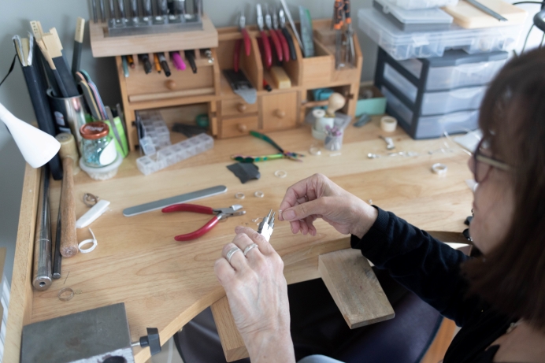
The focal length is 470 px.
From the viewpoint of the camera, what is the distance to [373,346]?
3.34 ft

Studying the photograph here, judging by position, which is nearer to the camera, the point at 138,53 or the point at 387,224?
the point at 387,224

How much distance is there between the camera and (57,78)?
3.43ft

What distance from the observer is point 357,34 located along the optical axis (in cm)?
149

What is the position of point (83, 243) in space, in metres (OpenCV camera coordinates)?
(-0.38, 0.12, 0.93)

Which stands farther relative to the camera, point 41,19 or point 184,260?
point 41,19

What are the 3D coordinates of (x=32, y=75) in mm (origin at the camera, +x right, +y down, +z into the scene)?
(-508, -223, 985)

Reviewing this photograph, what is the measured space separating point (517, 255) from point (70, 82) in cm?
97

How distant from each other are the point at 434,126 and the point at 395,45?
261 millimetres

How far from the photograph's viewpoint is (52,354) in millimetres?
669

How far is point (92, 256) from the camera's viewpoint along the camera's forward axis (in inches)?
35.5

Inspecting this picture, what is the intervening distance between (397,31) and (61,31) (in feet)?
2.87

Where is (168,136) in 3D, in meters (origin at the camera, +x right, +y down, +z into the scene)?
(-0.28, -0.12, 1.25)

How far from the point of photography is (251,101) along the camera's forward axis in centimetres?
122

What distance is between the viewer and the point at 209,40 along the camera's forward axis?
1157 mm

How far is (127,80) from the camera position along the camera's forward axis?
1145 millimetres

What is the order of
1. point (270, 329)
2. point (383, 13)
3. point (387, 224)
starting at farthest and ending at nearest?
point (383, 13)
point (387, 224)
point (270, 329)

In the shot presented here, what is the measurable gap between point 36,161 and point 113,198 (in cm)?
19

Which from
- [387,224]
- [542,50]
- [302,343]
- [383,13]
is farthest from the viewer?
[383,13]

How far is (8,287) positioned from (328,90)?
1.15m

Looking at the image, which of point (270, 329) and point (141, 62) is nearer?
point (270, 329)

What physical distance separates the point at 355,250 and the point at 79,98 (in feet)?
2.36

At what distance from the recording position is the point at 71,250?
2.88 feet
